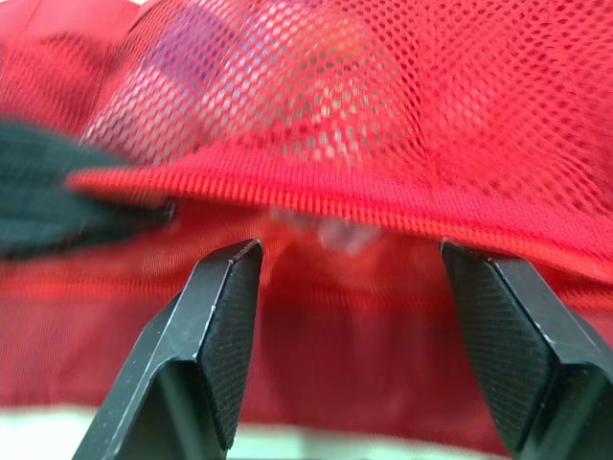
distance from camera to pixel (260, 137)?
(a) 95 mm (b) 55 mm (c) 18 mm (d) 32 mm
(a)
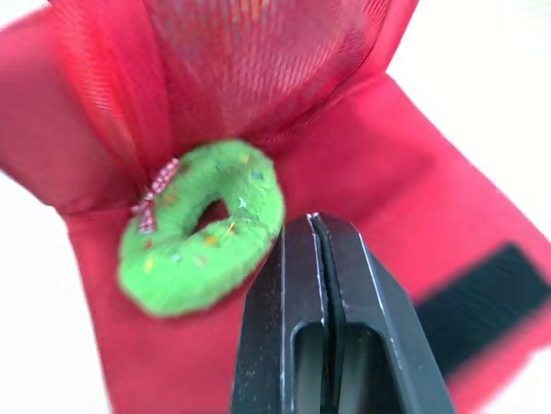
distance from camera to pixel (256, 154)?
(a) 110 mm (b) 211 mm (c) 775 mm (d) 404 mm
(a)
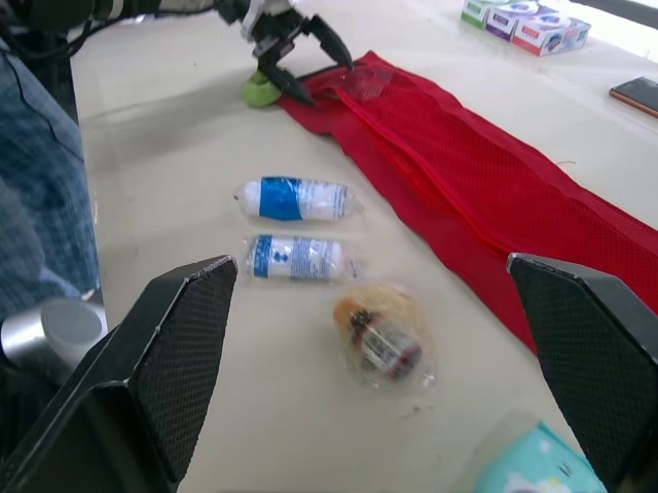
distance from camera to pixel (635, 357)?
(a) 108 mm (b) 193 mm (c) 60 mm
(c)
